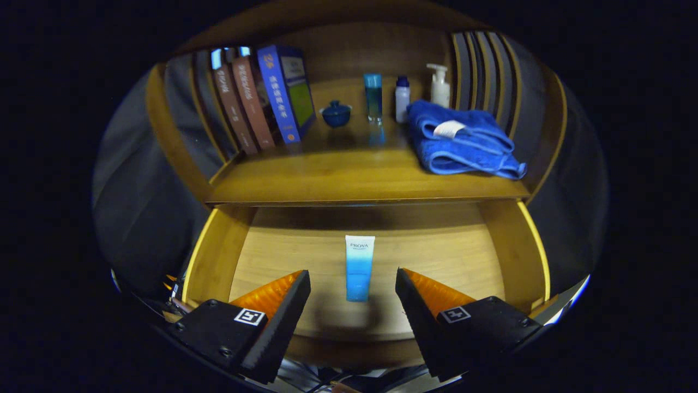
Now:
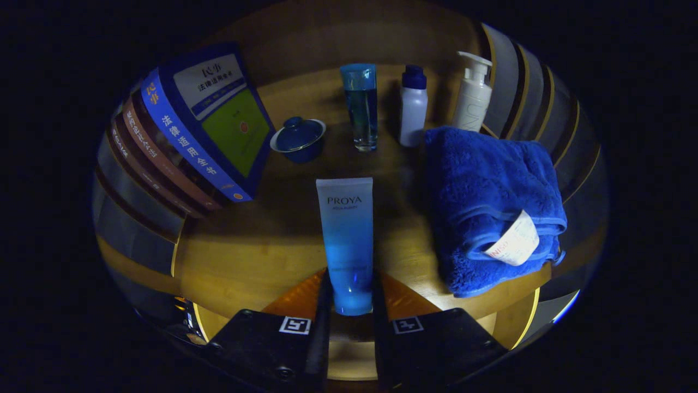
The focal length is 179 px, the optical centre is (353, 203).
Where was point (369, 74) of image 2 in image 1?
[378, 79]
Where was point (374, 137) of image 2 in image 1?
[380, 116]
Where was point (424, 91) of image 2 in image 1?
[408, 88]
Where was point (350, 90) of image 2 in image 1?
[367, 88]
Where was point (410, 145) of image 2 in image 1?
[402, 121]
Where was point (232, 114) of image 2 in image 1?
[299, 91]
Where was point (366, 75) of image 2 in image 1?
[376, 79]
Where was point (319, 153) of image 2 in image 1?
[347, 122]
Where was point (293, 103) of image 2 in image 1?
[329, 100]
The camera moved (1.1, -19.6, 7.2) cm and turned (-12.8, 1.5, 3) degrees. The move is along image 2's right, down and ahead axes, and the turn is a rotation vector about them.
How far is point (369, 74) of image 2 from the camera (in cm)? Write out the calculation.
Same point in image 1: (378, 79)
Lens distortion: too large to triangulate
Depth by eye ≈ 13.3 cm
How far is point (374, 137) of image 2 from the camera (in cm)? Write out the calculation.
Same point in image 1: (380, 116)
Lens distortion: too large to triangulate
Depth by eye ≈ 21.2 cm
